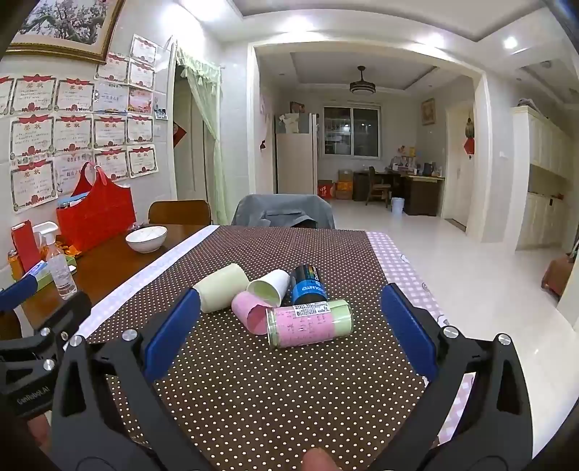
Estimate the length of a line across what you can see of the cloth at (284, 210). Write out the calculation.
True size ≈ 49.3 cm
Edges: (236, 209), (331, 211)
Size in pixels = √((331 - 236)² + (211 - 209)²) = 95 px
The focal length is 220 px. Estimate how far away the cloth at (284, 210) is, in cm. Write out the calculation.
Distance = focal length × true size / size in pixels = 220 × 49.3 / 95 = 114.2 cm
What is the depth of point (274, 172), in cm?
396.0
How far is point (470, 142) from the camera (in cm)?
260.2
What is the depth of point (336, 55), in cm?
274.6
